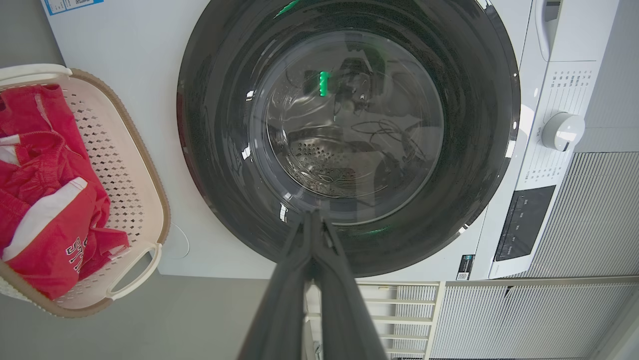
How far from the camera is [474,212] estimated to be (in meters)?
0.345

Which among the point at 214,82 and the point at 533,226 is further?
the point at 533,226

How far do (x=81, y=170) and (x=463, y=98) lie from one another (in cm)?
52.8

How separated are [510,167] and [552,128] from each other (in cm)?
7.3

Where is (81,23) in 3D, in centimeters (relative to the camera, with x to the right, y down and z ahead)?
(-33.5, -21.4, 31.9)

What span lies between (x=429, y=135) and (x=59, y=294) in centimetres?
51.4

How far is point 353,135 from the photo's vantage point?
371 mm

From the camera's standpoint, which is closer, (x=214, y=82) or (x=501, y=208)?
(x=214, y=82)

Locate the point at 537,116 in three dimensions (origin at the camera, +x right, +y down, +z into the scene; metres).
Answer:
(0.298, -0.080, 0.323)

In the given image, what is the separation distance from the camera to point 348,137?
0.373 meters

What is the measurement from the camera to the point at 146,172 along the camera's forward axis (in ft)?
1.284

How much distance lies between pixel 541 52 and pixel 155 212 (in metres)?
0.612

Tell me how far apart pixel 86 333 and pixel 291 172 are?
44.0 centimetres

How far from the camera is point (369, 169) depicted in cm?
38.6

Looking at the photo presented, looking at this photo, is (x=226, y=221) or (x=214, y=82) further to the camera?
(x=226, y=221)

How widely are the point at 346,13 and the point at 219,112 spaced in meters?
0.206

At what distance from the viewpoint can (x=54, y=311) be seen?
0.260 metres

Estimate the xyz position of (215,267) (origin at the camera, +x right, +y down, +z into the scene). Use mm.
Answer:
(-213, 190, 498)

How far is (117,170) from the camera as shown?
0.383 meters

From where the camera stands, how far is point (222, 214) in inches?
15.35

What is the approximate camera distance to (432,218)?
37.1cm
